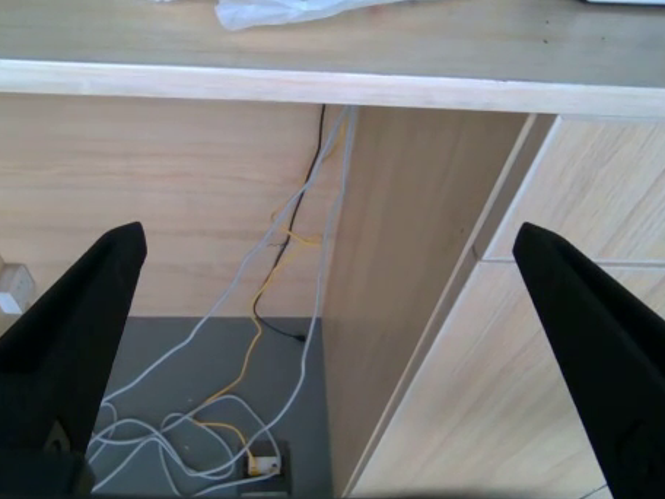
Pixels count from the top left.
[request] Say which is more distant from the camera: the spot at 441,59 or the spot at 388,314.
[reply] the spot at 388,314
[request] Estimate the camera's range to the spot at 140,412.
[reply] about 1098 millimeters
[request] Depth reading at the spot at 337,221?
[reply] about 1033 millimeters
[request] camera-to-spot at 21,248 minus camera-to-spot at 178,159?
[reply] about 139 millimeters
